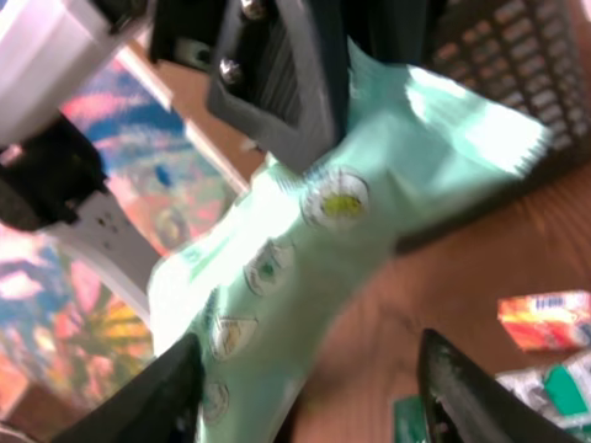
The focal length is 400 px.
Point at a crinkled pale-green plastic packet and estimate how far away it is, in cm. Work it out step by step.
Pixel: (254, 288)
Edge pixels: (202, 357), (459, 86)
Size in the image = √((459 − 202)² + (357 − 86)²) = 373 px
True size ≈ 7.8 cm
Depth = focal length × true size ÷ size in the image = 400 × 7.8 ÷ 373 = 8.4 cm
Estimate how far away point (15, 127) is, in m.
0.30
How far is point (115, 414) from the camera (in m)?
0.06
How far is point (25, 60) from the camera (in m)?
0.26
